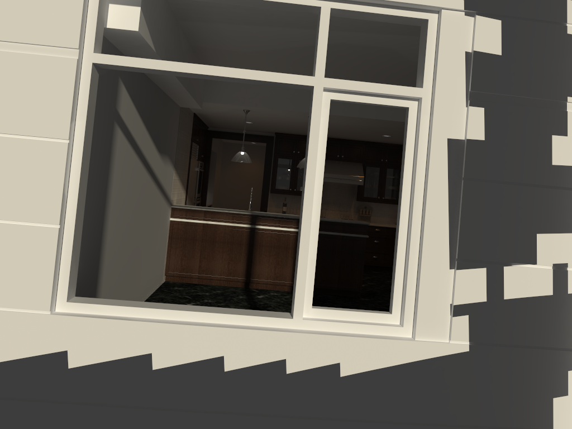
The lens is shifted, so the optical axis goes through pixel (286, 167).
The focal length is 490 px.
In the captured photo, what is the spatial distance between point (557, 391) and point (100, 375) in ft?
9.74

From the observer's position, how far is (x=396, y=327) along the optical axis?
3266 millimetres

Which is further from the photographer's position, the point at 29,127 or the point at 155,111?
the point at 155,111

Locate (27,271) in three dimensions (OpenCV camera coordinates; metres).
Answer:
(-1.60, 0.64, 3.05)

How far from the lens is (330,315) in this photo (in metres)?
3.30

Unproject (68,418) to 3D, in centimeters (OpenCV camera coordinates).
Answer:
(-134, 154, 303)

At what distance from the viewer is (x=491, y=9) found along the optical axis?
331 cm

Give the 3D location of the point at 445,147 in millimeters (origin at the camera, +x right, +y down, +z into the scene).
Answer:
(1059, -138, 3275)

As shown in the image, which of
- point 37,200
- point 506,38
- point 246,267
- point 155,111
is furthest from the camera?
point 246,267

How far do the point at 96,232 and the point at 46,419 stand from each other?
53.0 inches

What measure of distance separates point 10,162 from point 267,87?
439cm

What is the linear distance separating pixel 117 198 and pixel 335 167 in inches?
244

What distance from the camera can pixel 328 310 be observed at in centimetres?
330

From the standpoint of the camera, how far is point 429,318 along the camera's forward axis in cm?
323

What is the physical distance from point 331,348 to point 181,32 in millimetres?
3410

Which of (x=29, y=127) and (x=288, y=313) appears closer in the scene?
(x=29, y=127)

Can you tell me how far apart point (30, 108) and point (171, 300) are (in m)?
3.54

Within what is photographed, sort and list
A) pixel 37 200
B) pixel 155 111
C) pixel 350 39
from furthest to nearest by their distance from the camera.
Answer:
pixel 155 111, pixel 350 39, pixel 37 200

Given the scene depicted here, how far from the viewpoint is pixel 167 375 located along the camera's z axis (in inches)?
121

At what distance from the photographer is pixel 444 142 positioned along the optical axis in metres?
3.28

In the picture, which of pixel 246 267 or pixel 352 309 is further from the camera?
pixel 246 267

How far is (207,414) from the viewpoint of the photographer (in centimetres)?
308

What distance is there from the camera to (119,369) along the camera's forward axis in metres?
3.06
